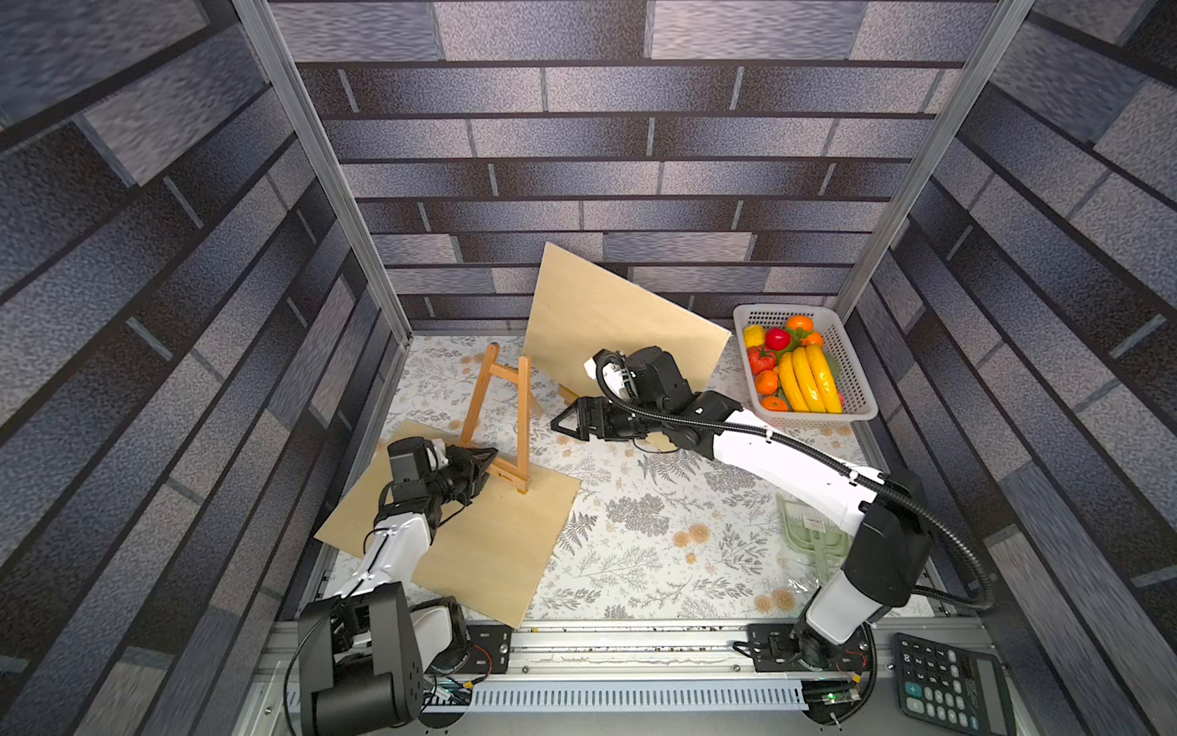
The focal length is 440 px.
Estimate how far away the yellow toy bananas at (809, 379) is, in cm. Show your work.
Edge pixels: (802, 346), (816, 412)
Physical size ≈ 15.5 cm
Apparent size = √((816 - 802)² + (412 - 346)²) = 67 px
Distance from the camera = focal length · physical size / apparent size = 440 · 15.5 / 67 = 101.8 cm
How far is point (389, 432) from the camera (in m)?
1.033
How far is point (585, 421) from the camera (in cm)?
66.4
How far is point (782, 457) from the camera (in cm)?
51.2
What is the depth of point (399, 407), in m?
1.078
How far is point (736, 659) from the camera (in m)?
0.750
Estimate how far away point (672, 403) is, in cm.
61.3
